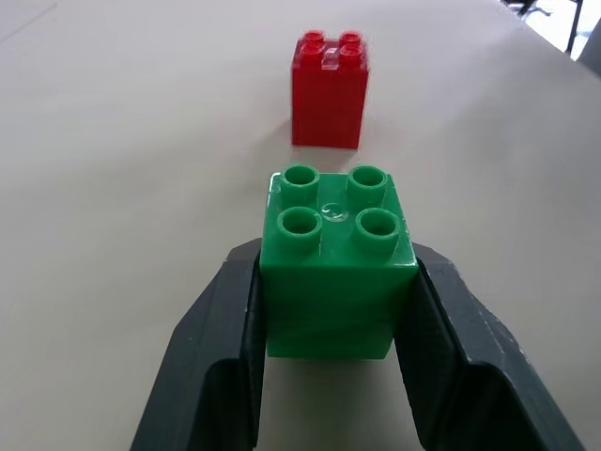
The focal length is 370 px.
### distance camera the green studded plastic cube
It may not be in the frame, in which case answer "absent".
0.076 metres

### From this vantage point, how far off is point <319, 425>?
0.080 metres

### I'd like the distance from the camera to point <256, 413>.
0.070 metres

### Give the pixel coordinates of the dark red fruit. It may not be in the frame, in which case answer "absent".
absent

